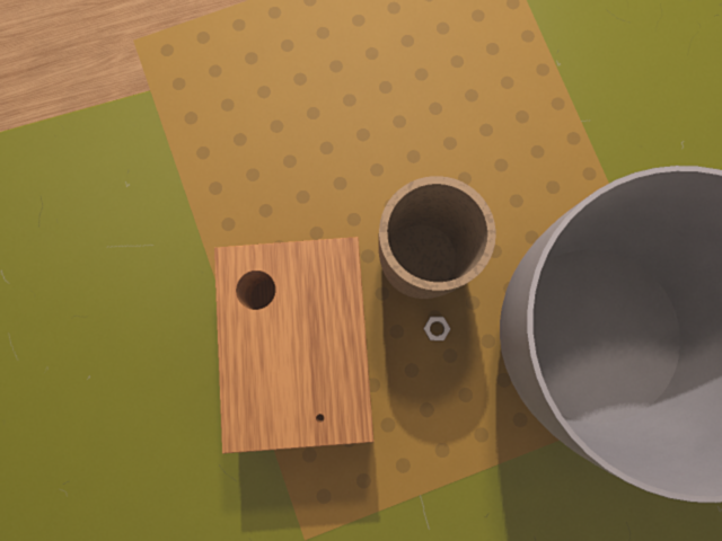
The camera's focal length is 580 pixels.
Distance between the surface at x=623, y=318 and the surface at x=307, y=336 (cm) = 22.5
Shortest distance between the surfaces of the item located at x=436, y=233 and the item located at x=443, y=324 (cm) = 1.4
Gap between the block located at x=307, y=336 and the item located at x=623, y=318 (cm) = 8.3
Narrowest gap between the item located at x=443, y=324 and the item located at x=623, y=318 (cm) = 3.5
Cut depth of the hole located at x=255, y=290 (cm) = 5.0
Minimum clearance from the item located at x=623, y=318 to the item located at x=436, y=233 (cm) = 1.8
